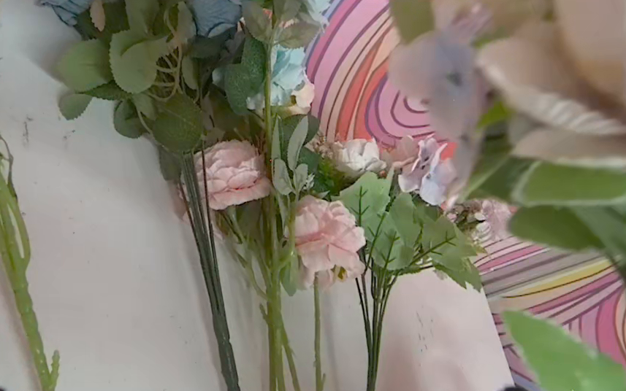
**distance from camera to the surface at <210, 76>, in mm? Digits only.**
339

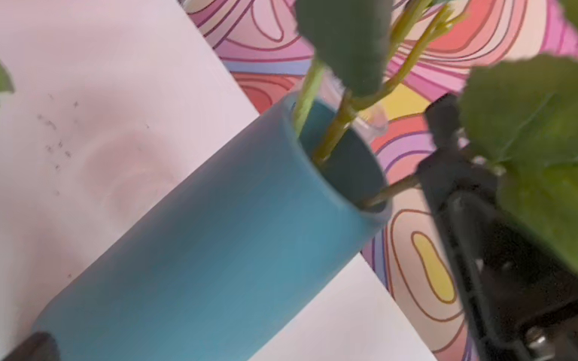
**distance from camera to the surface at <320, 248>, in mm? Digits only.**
224

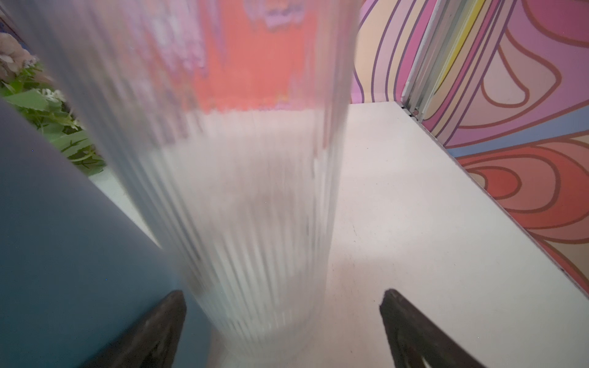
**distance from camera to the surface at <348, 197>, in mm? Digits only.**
232

